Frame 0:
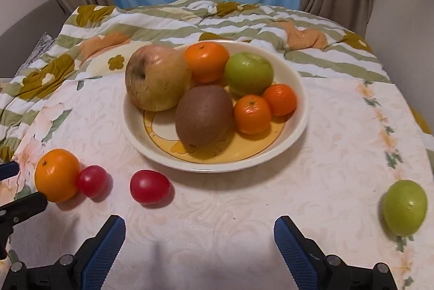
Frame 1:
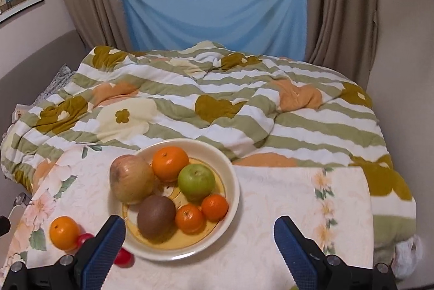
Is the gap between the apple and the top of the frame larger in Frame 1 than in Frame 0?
yes

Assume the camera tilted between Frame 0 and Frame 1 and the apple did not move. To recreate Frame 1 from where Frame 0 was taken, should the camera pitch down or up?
up

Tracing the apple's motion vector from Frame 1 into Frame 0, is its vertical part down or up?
up

